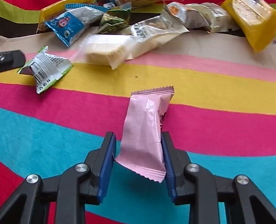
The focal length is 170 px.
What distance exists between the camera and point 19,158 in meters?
0.137

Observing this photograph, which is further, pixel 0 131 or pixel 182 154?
pixel 0 131

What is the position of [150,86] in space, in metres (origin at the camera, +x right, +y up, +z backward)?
(0.012, 0.025, -0.162)

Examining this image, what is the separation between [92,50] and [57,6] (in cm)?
15.4

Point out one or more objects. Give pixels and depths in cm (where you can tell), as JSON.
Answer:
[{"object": "pink packet", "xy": [146, 131], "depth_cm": 10.7}, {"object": "cloth", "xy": [257, 121], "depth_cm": 12.9}, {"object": "clear-wrapped cake", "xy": [105, 50]}]

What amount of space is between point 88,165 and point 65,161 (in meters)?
0.063

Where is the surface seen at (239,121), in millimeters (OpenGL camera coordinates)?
(91, -11, -131)

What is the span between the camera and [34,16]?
296mm

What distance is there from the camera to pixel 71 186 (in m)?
0.068

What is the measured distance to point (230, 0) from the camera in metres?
0.185

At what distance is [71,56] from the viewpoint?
0.666 feet

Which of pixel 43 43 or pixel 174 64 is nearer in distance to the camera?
pixel 174 64

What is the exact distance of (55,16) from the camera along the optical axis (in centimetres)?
22.9

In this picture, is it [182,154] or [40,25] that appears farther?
[40,25]

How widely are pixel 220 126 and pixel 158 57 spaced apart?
0.102 m

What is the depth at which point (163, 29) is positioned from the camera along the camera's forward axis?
18.6cm

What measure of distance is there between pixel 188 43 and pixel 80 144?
169mm

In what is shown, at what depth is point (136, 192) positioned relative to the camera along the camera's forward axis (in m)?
0.115
